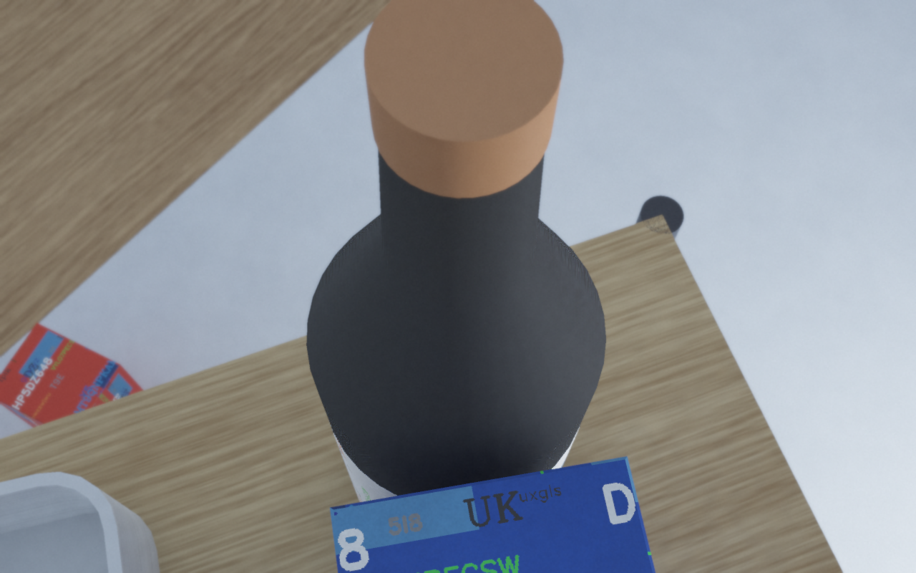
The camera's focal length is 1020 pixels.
Which is further into the scene, the spot at pixel (365, 120) or the bottle at (456, 263)? spot at pixel (365, 120)
Report the depth value at the spot at pixel (724, 93). Give it in m. Number only. 1.036
What's the as-the-crow-flies distance from the bottle at (456, 263) to the spot at pixel (365, 120) (m)? Number only. 0.855
What's the depth of the spot at pixel (222, 407) in this frame (m)? Number only. 0.441
Can you tell how far the spot at pixel (240, 180) is from the camera (m)? Number only. 0.990
Taking depth into account, what's the distance between the spot at pixel (88, 395) and the spot at pixel (99, 176) (m)? Number only. 1.087
